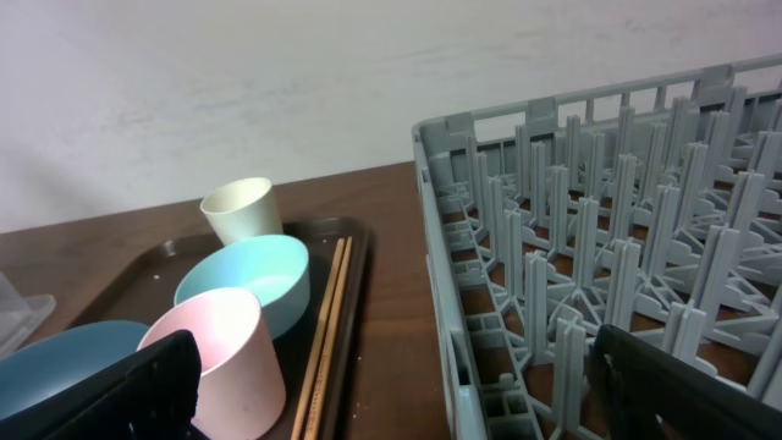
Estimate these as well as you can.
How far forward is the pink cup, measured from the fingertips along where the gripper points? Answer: about 9.0 cm
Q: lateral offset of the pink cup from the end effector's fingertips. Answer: left 8.6 cm
